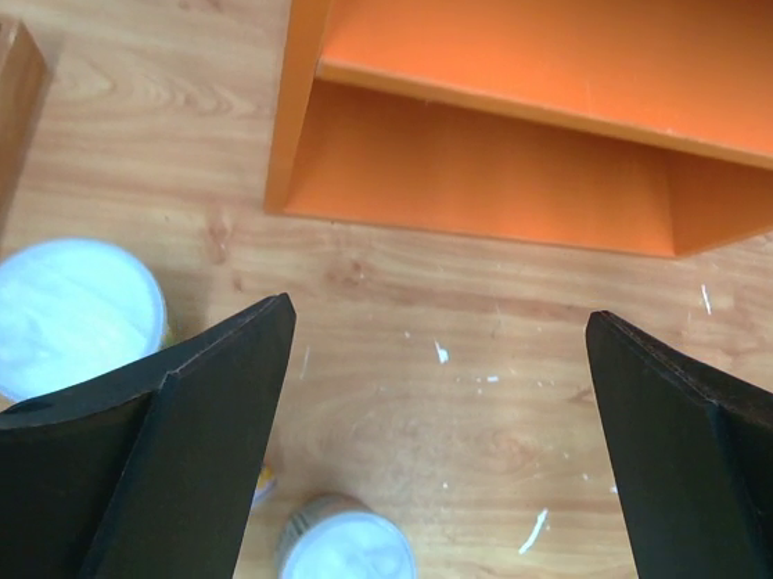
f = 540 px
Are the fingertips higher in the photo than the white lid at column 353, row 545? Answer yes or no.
yes
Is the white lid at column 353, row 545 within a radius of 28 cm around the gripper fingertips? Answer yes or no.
yes
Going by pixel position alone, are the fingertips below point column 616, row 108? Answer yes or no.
yes
